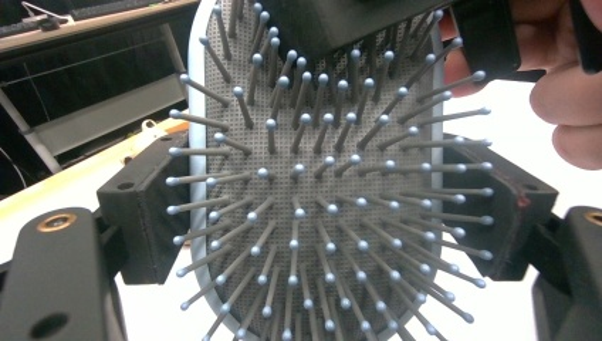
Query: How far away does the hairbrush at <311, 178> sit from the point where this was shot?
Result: Approx. 90 mm
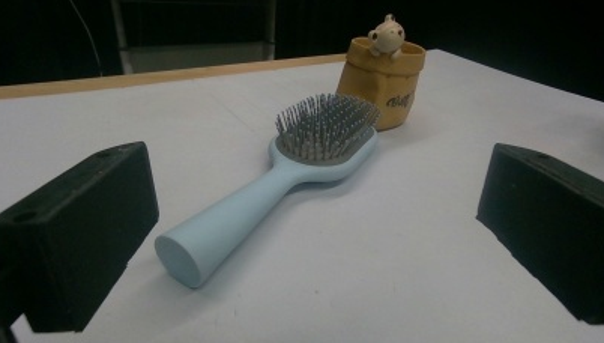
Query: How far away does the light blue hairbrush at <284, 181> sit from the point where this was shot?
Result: Approx. 216 mm
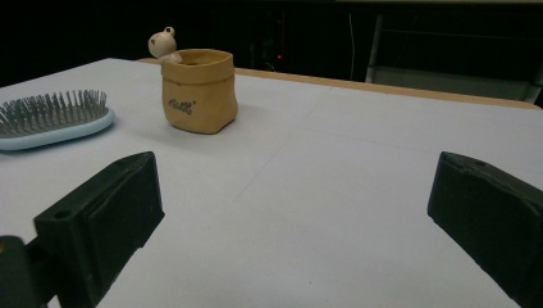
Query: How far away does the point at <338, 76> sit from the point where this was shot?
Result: Approx. 1750 mm
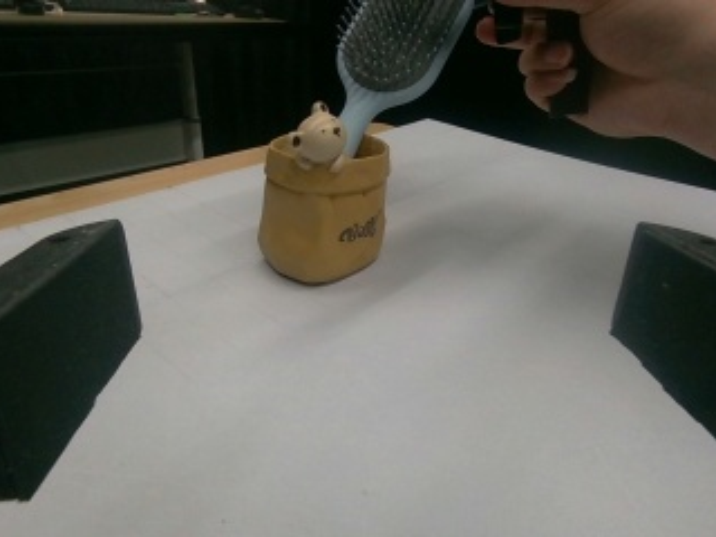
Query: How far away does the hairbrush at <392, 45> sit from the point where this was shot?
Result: Approx. 287 mm
